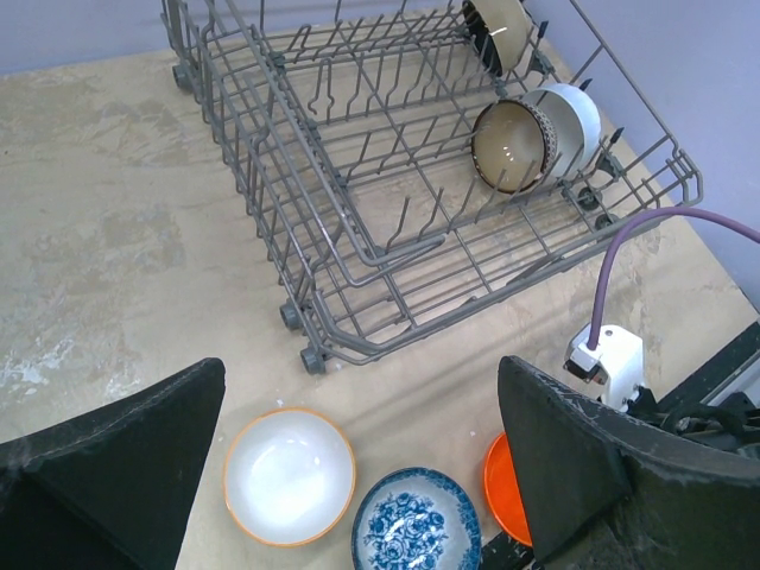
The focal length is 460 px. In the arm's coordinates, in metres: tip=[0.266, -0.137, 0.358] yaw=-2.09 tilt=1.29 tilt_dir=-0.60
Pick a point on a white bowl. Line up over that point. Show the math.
White bowl: at (289, 480)
Where the gripper would land: (286, 461)
Offset right in the image: about 0.003 m
Offset up in the image: about -0.016 m
Image right, in the arm's axes = (cos(yaw), sin(yaw)) = (cos(-2.09), sin(-2.09)) = (-0.496, -0.868)
Image up, in the arm's axes = (-sin(yaw), cos(yaw)) = (0.868, -0.496)
Move = offset right * image right + offset up * image up = 0.003 * (-0.496, -0.868) + (-0.016) * (0.868, -0.496) = (-0.015, 0.005) m
Goal = tip + move = (0.266, -0.137) + (-0.015, 0.005) = (0.251, -0.132) m
Length of the move = sqrt((-0.015)^2 + 0.005^2) = 0.016 m
Lined up before the move (within 0.02 m)? 0.016 < 0.02, so yes
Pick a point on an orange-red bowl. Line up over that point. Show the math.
Orange-red bowl: at (500, 480)
Where the gripper would land: (286, 461)
Offset right in the image: about 0.214 m
Offset up in the image: about -0.014 m
Image right, in the arm's axes = (cos(yaw), sin(yaw)) = (cos(-2.09), sin(-2.09)) = (-0.496, -0.868)
Image up, in the arm's axes = (-sin(yaw), cos(yaw)) = (0.868, -0.496)
Move = offset right * image right + offset up * image up = 0.214 * (-0.496, -0.868) + (-0.014) * (0.868, -0.496) = (-0.118, -0.179) m
Goal = tip + move = (0.266, -0.137) + (-0.118, -0.179) = (0.148, -0.316) m
Length of the move = sqrt((-0.118)^2 + (-0.179)^2) = 0.214 m
Lined up before the move (within 0.02 m)? 0.214 >= 0.02, so no
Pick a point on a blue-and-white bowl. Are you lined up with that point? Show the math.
Blue-and-white bowl: at (416, 523)
Where the gripper would land: (286, 461)
Offset right in the image: about 0.129 m
Offset up in the image: about -0.053 m
Image right, in the arm's axes = (cos(yaw), sin(yaw)) = (cos(-2.09), sin(-2.09)) = (-0.496, -0.868)
Image up, in the arm's axes = (-sin(yaw), cos(yaw)) = (0.868, -0.496)
Move = offset right * image right + offset up * image up = 0.129 * (-0.496, -0.868) + (-0.053) * (0.868, -0.496) = (-0.110, -0.086) m
Goal = tip + move = (0.266, -0.137) + (-0.110, -0.086) = (0.156, -0.223) m
Length of the move = sqrt((-0.110)^2 + (-0.086)^2) = 0.140 m
Lined up (within 0.02 m)? 0.140 >= 0.02, so no
